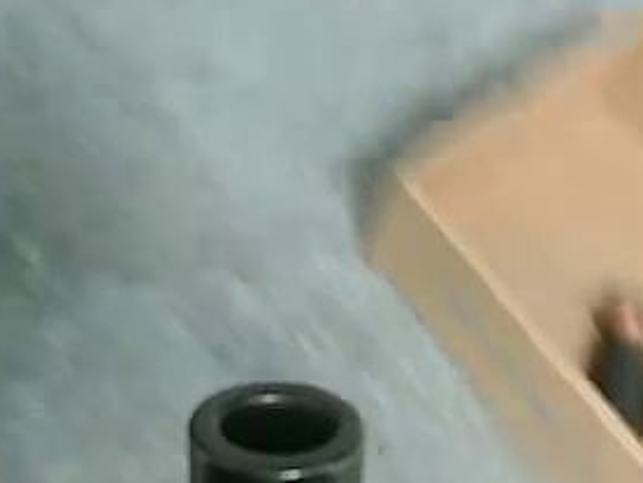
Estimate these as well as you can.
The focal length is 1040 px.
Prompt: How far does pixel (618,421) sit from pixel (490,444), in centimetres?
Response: 5.0 cm

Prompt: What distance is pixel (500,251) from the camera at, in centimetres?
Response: 40.1 cm

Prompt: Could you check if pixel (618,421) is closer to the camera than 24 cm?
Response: no

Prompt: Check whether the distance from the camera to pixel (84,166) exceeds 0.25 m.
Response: yes

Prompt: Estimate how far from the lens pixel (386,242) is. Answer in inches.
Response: 14.9 in

